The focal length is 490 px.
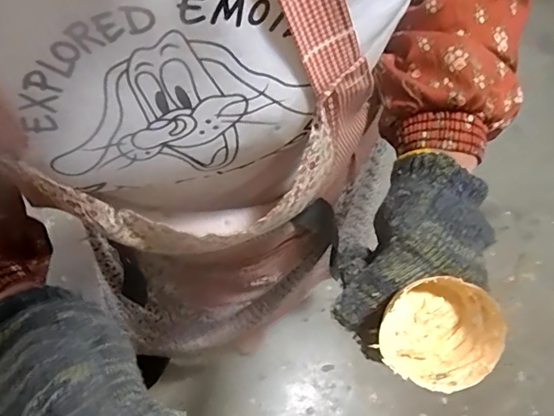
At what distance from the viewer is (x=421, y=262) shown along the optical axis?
0.258 m

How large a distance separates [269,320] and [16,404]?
2.860 feet

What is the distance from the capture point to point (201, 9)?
193 millimetres

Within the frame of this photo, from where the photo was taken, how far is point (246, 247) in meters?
0.439

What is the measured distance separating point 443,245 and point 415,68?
0.120 meters

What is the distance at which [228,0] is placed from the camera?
7.54 inches

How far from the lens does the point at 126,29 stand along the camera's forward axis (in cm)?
19.5

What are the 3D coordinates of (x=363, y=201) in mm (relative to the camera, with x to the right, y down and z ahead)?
(105, -8, 596)

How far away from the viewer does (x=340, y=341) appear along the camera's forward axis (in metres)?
1.160

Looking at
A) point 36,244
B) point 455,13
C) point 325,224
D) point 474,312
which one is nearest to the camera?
point 474,312

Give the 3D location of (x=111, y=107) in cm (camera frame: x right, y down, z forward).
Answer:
(-7.6, -4.6, 22.2)

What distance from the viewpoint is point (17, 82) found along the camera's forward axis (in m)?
0.204

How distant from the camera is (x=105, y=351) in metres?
0.250

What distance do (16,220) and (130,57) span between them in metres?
0.176

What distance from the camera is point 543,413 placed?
1091 mm

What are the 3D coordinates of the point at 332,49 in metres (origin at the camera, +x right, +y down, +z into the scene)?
(0.025, -0.070, 0.216)

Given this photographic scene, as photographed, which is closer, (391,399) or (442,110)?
(442,110)

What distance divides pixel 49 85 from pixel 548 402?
1.235 meters

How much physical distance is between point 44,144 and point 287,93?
11.8 centimetres

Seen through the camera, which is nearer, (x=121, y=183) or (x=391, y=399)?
(x=121, y=183)

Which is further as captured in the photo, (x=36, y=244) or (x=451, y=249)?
(x=36, y=244)

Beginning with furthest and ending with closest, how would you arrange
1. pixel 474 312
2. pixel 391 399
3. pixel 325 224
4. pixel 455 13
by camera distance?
pixel 391 399 > pixel 325 224 > pixel 455 13 > pixel 474 312

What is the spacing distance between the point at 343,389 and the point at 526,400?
412mm
